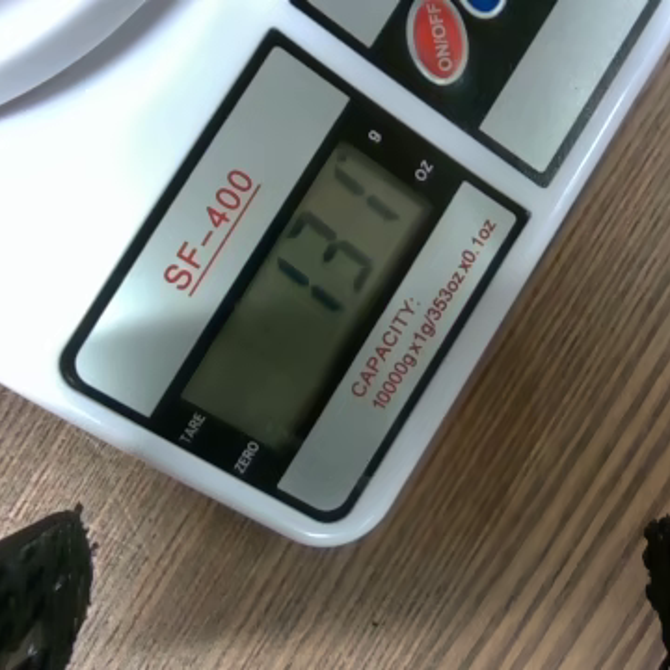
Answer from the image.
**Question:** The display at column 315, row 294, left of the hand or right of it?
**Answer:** left

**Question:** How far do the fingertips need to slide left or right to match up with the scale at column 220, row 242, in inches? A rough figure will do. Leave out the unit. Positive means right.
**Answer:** -1

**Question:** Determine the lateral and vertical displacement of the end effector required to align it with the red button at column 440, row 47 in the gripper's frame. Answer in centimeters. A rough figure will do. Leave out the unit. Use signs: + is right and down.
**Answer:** [+1, -7]

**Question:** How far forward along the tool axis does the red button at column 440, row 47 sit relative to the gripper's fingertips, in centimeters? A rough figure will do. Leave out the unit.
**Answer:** 5

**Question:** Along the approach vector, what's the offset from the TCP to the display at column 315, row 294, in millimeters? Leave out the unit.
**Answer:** 26

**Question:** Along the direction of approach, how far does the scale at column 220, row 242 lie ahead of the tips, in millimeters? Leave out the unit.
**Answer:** 26

